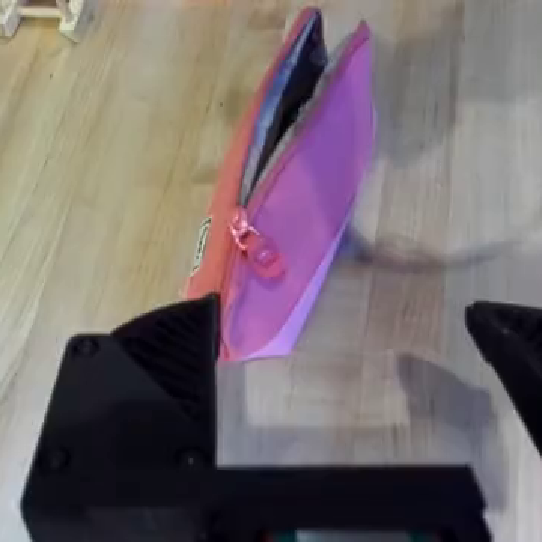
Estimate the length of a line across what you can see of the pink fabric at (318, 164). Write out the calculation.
True size ≈ 21.4 cm
Edge pixels: (238, 360), (370, 40)
Apparent size = √((370 - 238)² + (360 - 40)²) = 346 px
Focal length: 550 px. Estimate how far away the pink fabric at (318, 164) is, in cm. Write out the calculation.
Depth = focal length · true size / apparent size = 550 · 21.4 / 346 = 34.0 cm
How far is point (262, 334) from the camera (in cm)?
32.8
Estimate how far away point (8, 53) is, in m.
0.491
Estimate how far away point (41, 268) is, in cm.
40.7
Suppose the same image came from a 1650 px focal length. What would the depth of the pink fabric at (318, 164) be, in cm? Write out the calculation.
Depth = focal length · true size / apparent size = 1650 · 21.4 / 346 = 102.1 cm
